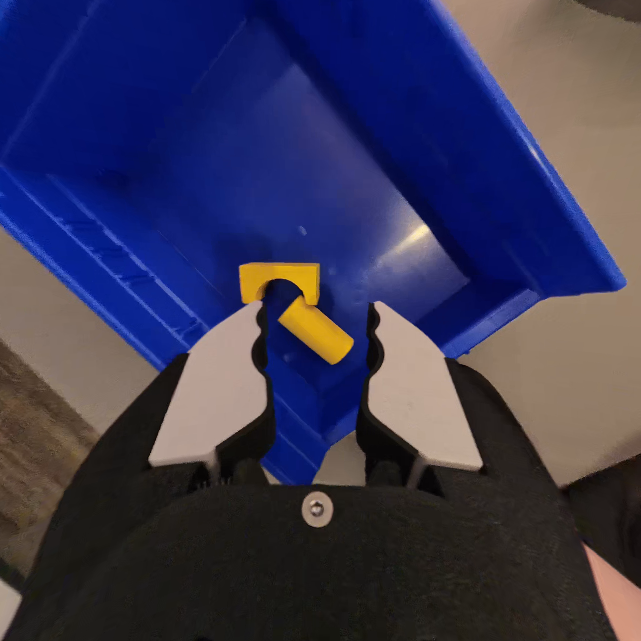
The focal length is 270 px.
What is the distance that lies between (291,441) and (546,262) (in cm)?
20.0

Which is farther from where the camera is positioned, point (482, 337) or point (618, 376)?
point (618, 376)

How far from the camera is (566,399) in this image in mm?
253

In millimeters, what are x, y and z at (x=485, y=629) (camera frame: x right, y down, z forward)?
(23, 43, 37)

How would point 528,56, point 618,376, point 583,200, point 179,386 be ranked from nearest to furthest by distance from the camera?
1. point 179,386
2. point 528,56
3. point 583,200
4. point 618,376

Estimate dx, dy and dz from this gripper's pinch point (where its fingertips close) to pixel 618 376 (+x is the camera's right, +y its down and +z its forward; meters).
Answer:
(0.271, 0.059, 0.099)

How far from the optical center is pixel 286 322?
8.62 inches

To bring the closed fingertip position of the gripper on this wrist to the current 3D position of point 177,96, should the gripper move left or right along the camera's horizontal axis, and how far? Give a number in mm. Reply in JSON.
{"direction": "left", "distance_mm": 107}

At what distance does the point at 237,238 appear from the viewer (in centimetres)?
23.4

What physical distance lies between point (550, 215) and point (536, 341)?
0.155 metres

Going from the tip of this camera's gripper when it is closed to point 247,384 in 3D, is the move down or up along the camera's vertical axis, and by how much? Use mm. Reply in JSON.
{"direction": "down", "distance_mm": 27}

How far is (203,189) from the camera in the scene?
22.5 cm

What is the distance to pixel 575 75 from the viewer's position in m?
0.187

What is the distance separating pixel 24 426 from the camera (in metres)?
1.254

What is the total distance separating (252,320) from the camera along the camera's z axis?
11.0cm

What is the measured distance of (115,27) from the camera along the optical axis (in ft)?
0.480

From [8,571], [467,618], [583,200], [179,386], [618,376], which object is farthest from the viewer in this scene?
[8,571]

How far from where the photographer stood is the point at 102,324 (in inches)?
10.48

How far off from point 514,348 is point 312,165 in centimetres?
23.7

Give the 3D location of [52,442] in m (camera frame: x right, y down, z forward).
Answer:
(-1.260, 0.573, 1.267)

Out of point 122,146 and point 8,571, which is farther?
point 8,571

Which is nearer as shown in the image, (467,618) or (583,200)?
(467,618)

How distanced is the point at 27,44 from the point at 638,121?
372 millimetres

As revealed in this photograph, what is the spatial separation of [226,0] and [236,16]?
14 mm

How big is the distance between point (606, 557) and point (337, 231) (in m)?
0.544

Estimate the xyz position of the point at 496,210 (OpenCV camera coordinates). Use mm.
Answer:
(103, -64, 157)

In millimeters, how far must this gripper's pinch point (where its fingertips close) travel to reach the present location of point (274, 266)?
77
